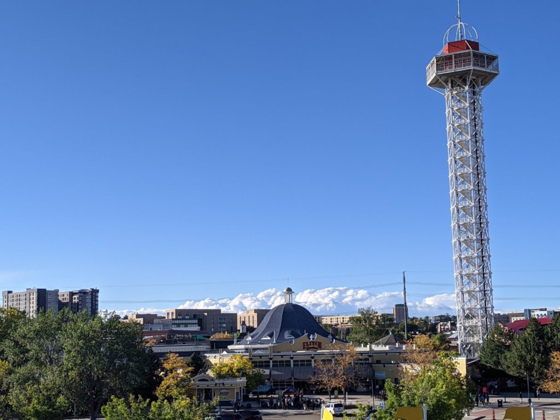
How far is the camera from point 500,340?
260 ft

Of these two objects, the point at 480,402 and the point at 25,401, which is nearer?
the point at 25,401

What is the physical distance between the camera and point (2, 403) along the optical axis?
41.6 m

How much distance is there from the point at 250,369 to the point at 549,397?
33449 mm

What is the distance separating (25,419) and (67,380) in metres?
14.0

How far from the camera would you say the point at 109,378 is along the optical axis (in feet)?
185

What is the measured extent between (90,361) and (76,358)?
1.14 meters

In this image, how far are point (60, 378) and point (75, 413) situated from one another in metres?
7.57

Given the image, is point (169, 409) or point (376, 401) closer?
point (169, 409)

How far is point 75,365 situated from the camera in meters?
54.1

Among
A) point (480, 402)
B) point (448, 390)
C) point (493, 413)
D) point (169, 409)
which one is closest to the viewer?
point (169, 409)

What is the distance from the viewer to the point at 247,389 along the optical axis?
76500 mm

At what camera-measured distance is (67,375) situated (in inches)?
2124

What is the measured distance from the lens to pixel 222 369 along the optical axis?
71.4 metres

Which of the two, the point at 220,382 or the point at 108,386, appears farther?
the point at 220,382

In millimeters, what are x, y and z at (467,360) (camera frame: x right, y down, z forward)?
(22829, 18244, 78375)

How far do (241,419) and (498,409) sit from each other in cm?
2608

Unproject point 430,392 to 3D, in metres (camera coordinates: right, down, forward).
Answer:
(7.91, 9.61, 33.97)

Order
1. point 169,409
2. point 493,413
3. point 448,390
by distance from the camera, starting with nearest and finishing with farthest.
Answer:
1. point 169,409
2. point 448,390
3. point 493,413

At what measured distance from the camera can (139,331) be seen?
197 ft

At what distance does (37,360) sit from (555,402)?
166ft

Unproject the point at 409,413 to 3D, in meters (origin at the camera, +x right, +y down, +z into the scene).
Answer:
(5.23, 8.18, 25.95)

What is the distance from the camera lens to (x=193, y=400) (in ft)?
114
